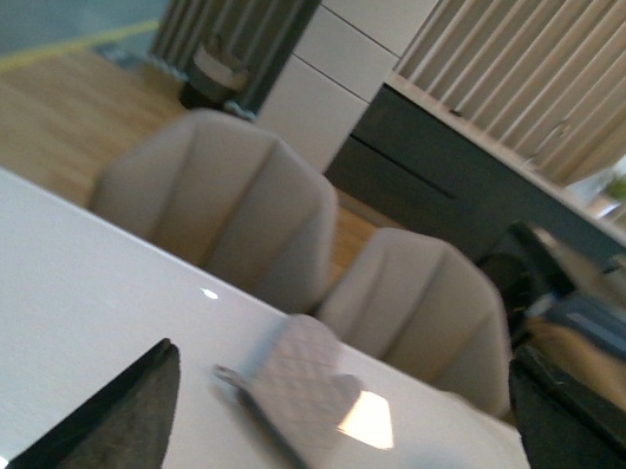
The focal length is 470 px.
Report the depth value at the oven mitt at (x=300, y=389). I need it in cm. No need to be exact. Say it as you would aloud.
sixty-one centimetres

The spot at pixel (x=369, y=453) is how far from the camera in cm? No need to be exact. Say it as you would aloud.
sixty-three centimetres

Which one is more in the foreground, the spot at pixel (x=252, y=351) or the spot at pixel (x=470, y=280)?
the spot at pixel (x=252, y=351)

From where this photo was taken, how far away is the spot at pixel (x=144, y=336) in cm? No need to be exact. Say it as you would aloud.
fifty-eight centimetres

